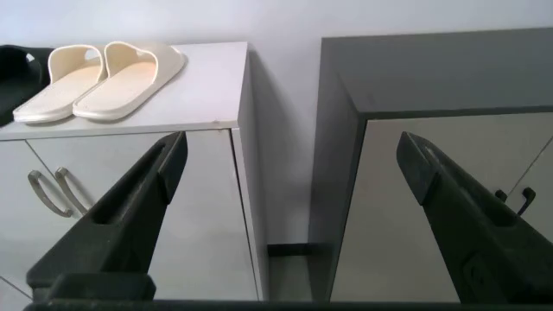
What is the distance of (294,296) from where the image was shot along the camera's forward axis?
2.848 feet

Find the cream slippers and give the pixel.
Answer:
(97, 79)

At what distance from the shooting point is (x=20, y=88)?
0.420 m

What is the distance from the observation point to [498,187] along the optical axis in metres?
0.438

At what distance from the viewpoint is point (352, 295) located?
2.098 feet

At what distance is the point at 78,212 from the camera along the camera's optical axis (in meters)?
0.448

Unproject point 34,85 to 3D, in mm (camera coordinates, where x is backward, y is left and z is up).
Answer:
(-427, 366, 106)

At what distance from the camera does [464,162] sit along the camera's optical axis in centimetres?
40.3

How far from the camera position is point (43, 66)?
1.502 feet

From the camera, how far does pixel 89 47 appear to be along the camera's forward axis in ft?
1.505

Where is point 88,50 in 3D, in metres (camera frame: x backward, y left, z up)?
(-0.485, 0.322, 0.181)
